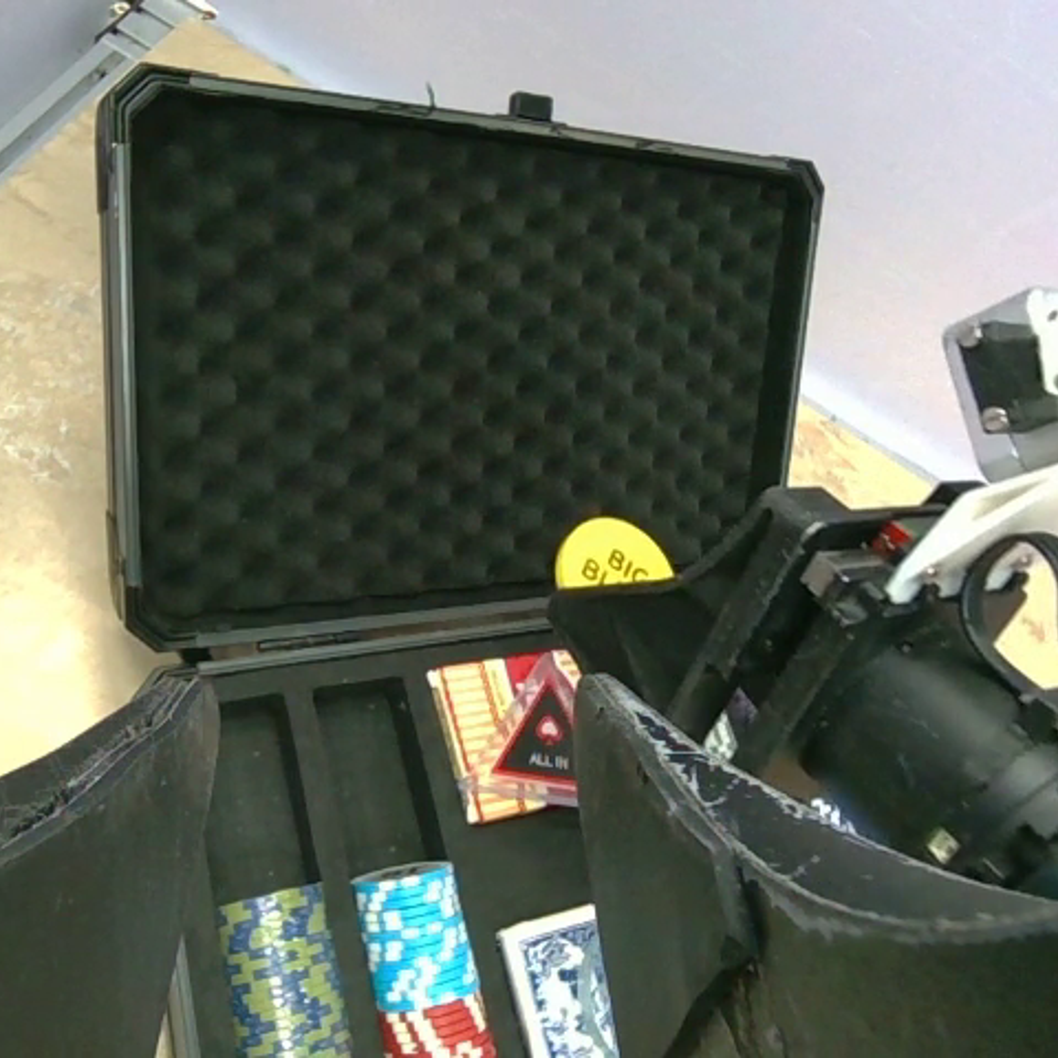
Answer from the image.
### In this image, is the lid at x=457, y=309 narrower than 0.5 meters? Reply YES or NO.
YES

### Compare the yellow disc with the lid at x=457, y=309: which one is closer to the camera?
yellow disc

